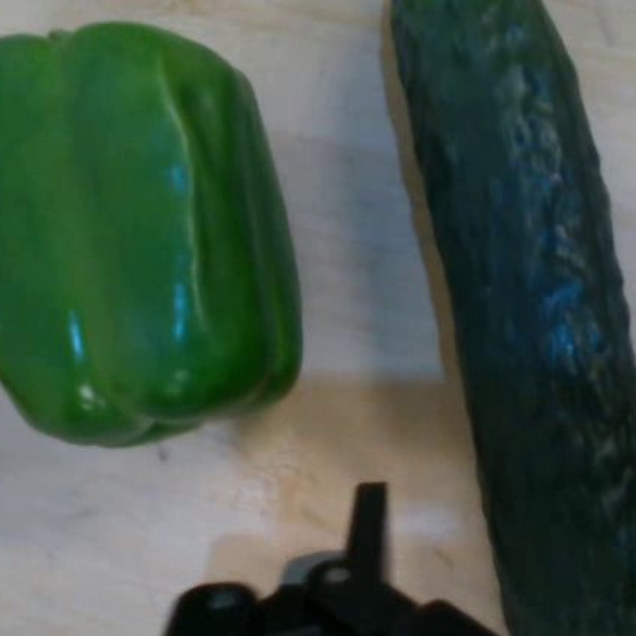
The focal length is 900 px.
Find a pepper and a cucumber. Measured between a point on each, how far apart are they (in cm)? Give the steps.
Pepper: at (112, 241), depth ≈ 17.3 cm
Cucumber: at (507, 156), depth ≈ 18.1 cm
Offset across the image ≈ 7.9 cm
Depth offset = 18.1 − 17.3 = 0.8 cm
Distance = √(offset across the image² + depth offset²) = √(7.9² + 0.8²) = 7.9 cm
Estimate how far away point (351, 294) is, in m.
0.228
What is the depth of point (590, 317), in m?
0.179
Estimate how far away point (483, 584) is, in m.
0.220
